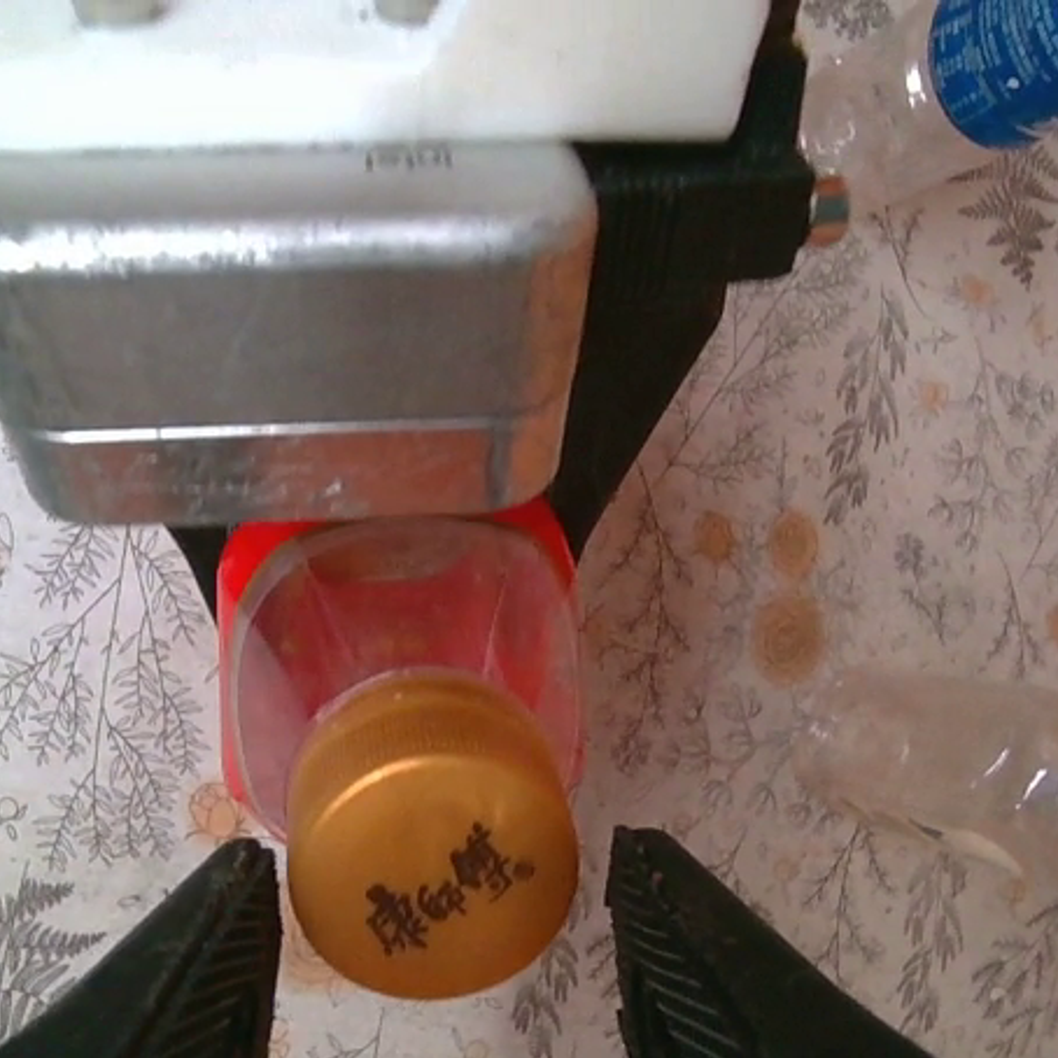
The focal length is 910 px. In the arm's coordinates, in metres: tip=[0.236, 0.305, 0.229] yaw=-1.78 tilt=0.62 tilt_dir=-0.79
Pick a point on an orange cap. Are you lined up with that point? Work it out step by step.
Orange cap: at (429, 865)
Spot straight below the gripper: (441, 871)
Offset right in the image ~ -0.004 m
Offset up in the image ~ 0.002 m
Image right, in the arm's axes = (cos(yaw), sin(yaw)) = (cos(-1.78), sin(-1.78)) = (-0.208, -0.978)
Image up, in the arm's axes = (-sin(yaw), cos(yaw)) = (0.978, -0.208)
Move = offset right * image right + offset up * image up = -0.004 * (-0.208, -0.978) + 0.002 * (0.978, -0.208) = (0.003, 0.003) m
New position = tip + move = (0.236, 0.305) + (0.003, 0.003) = (0.239, 0.308) m
Distance to move = sqrt(0.003**2 + 0.003**2) = 0.004 m
Lined up (within 0.02 m)? 0.004 < 0.02, so yes
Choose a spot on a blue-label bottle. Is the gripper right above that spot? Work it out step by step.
Blue-label bottle: at (1014, 61)
Spot straight below the gripper: (441, 871)
Offset right in the image ~ 0.249 m
Offset up in the image ~ 0.201 m
Image right, in the arm's axes = (cos(yaw), sin(yaw)) = (cos(-1.78), sin(-1.78)) = (-0.208, -0.978)
Image up, in the arm's axes = (-sin(yaw), cos(yaw)) = (0.978, -0.208)
Move = offset right * image right + offset up * image up = 0.249 * (-0.208, -0.978) + 0.201 * (0.978, -0.208) = (0.145, -0.285) m
New position = tip + move = (0.236, 0.305) + (0.145, -0.285) = (0.381, 0.020) m
Distance to move = sqrt(0.145**2 + (-0.285)**2) = 0.320 m
Lined up (within 0.02 m)? 0.320 >= 0.02, so no
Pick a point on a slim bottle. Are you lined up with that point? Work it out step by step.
Slim bottle: at (968, 770)
Spot straight below the gripper: (441, 871)
Offset right in the image ~ 0.244 m
Offset up in the image ~ -0.032 m (measured parallel to the ground, though from here the point appears above the landing spot)
Image right, in the arm's axes = (cos(yaw), sin(yaw)) = (cos(-1.78), sin(-1.78)) = (-0.208, -0.978)
Image up, in the arm's axes = (-sin(yaw), cos(yaw)) = (0.978, -0.208)
Move = offset right * image right + offset up * image up = 0.244 * (-0.208, -0.978) + (-0.032) * (0.978, -0.208) = (-0.082, -0.232) m
New position = tip + move = (0.236, 0.305) + (-0.082, -0.232) = (0.154, 0.073) m
Distance to move = sqrt((-0.082)**2 + (-0.232)**2) = 0.246 m
Lined up (within 0.02 m)? 0.246 >= 0.02, so no
